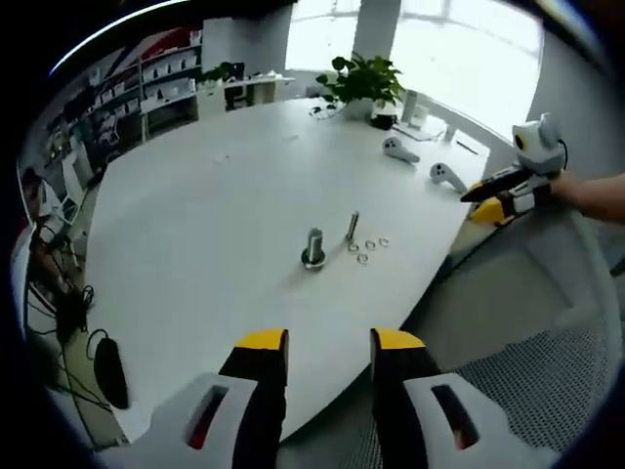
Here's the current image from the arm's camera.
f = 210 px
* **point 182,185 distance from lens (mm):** 417
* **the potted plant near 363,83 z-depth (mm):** 742
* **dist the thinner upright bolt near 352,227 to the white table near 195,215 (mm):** 305
